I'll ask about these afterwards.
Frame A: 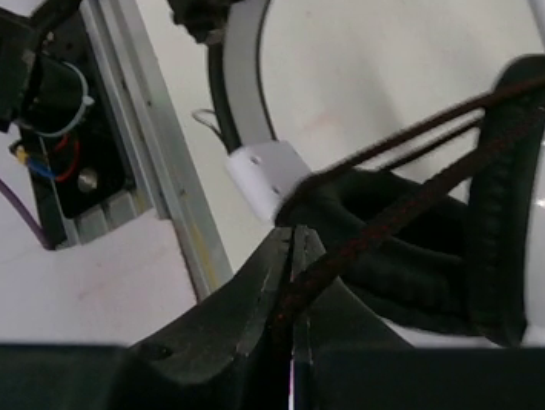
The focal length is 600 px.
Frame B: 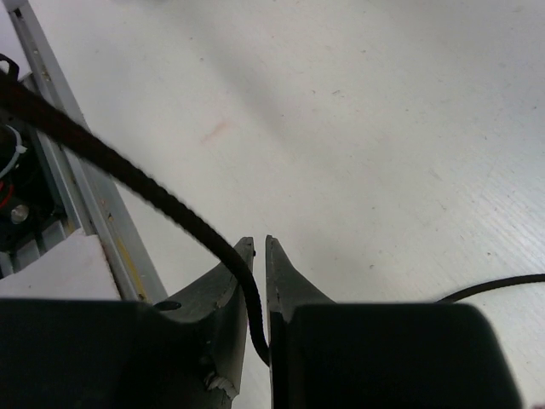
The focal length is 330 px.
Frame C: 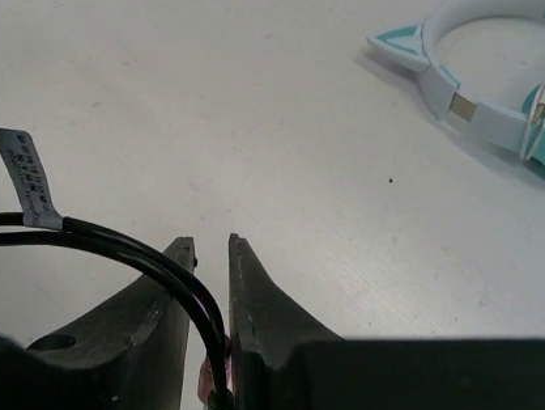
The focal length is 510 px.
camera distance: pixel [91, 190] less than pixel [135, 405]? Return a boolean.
false
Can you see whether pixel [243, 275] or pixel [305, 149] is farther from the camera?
pixel [305, 149]
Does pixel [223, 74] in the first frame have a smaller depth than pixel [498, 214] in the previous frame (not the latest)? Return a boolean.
false
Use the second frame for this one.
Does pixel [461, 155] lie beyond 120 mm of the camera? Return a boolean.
true
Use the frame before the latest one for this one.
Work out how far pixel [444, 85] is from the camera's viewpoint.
about 253 mm
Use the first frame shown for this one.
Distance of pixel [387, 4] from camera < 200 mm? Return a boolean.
false
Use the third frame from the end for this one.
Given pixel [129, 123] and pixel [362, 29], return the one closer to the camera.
pixel [362, 29]
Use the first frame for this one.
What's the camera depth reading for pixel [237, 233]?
about 454 mm
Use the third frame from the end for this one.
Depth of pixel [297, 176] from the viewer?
about 272 mm
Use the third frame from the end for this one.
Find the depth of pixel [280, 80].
about 458 mm
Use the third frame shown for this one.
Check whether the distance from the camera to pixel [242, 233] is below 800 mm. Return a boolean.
true
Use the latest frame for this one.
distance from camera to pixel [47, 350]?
about 70 mm
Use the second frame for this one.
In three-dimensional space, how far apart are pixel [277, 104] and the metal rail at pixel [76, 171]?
about 218 mm
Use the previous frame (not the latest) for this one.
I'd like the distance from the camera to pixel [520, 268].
about 201 mm
